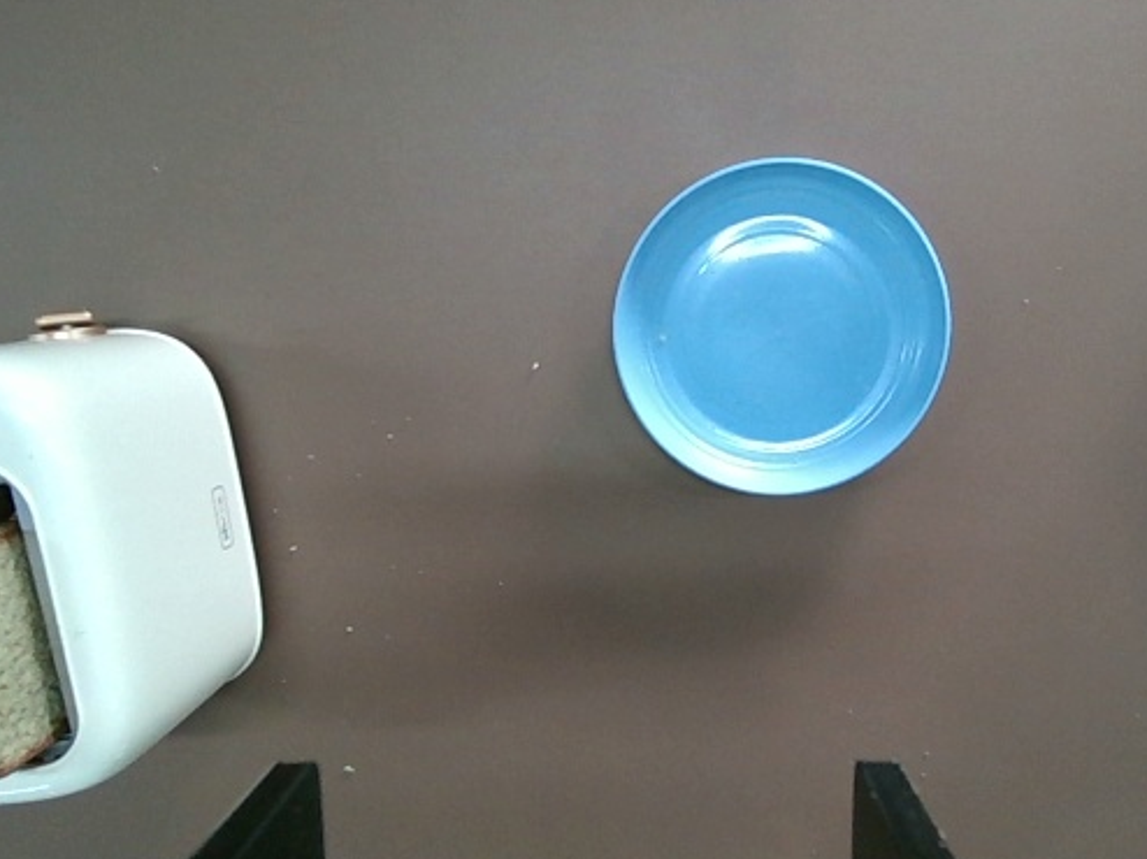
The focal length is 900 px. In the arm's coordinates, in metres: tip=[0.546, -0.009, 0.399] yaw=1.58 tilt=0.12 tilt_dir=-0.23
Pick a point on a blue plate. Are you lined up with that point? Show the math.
Blue plate: at (783, 302)
Going straight down, the gripper lands at: (649, 414)
Gap right in the picture ≈ 0.082 m
Gap up in the picture ≈ 0.064 m
Picture right, in the arm's axes = (cos(yaw), sin(yaw)) = (cos(1.58), sin(1.58)) = (-0.009, 1.000)
Picture up, in the arm's axes = (-sin(yaw), cos(yaw)) = (-1.000, -0.009)
Move = gap right × picture right + gap up × picture up = 0.082 × (-0.009, 1.000) + 0.064 × (-1.000, -0.009) = (-0.065, 0.081) m
Goal = tip + move = (0.546, -0.009) + (-0.065, 0.081) = (0.481, 0.072) m
Distance to move = √((-0.065)² + 0.081²) = 0.104 m
Lined up (within 0.02 m)? 0.104 ≥ 0.02, so no
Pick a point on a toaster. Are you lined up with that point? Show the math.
Toaster: at (87, 423)
Going straight down, the gripper lands at: (649, 414)
Gap right in the picture ≈ -0.268 m
Gap up in the picture ≈ 0.020 m
Picture right, in the arm's axes = (cos(yaw), sin(yaw)) = (cos(1.58), sin(1.58)) = (-0.009, 1.000)
Picture up, in the arm's axes = (-sin(yaw), cos(yaw)) = (-1.000, -0.009)
Move = gap right × picture right + gap up × picture up = -0.268 × (-0.009, 1.000) + 0.020 × (-1.000, -0.009) = (-0.018, -0.268) m
Goal = tip + move = (0.546, -0.009) + (-0.018, -0.268) = (0.528, -0.277) m
Distance to move = √((-0.018)² + (-0.268)²) = 0.269 m
Lined up (within 0.02 m)? 0.269 ≥ 0.02, so no
